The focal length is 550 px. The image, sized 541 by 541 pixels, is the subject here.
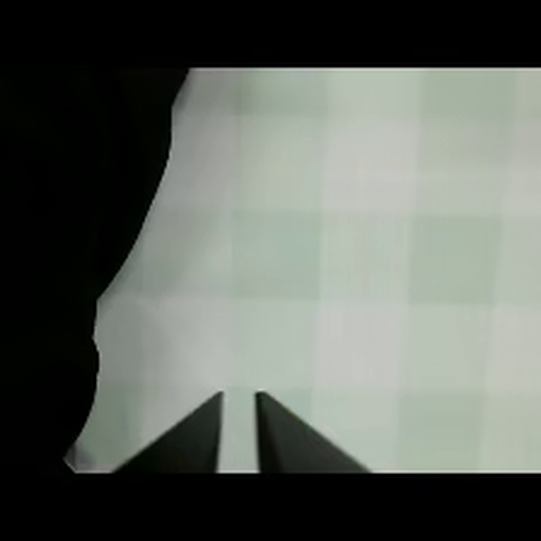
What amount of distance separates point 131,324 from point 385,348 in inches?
4.77

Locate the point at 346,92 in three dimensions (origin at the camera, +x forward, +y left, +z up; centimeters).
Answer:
(24.6, -5.0, 9.2)

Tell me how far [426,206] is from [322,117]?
62mm

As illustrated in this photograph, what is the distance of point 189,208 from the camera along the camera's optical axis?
0.835 feet

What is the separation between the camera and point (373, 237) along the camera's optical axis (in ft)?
0.841

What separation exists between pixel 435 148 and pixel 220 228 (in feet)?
0.339

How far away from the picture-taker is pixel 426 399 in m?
0.267

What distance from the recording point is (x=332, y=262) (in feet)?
0.846

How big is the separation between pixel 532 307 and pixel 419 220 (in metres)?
0.068

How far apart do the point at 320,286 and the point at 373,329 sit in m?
0.033

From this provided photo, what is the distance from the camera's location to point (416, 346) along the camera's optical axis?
0.263 metres

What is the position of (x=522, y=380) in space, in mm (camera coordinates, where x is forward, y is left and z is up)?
(265, -138, -38)

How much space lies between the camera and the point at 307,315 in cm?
26.1

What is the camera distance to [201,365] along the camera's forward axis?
265 millimetres

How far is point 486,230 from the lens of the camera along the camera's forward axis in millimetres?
255

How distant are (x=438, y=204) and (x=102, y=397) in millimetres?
182

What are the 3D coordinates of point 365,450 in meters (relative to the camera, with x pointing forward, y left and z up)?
(0.270, -0.064, -0.073)

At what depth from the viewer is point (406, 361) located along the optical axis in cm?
26.4
